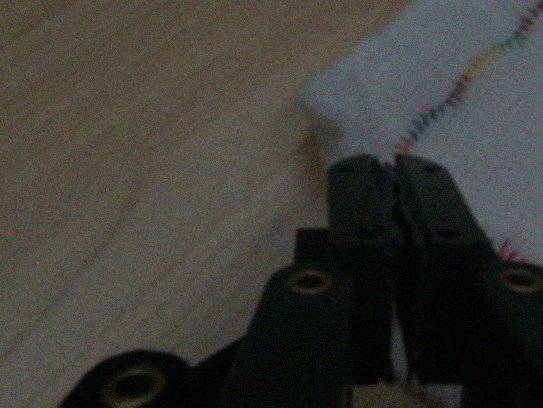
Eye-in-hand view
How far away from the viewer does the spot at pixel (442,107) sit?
12.7 cm
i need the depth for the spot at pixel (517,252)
9.7 cm
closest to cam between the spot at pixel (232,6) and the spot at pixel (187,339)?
the spot at pixel (187,339)
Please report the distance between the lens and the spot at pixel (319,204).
11.6 cm
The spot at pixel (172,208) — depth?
11.7 cm
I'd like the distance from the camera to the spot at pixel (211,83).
13.2 cm
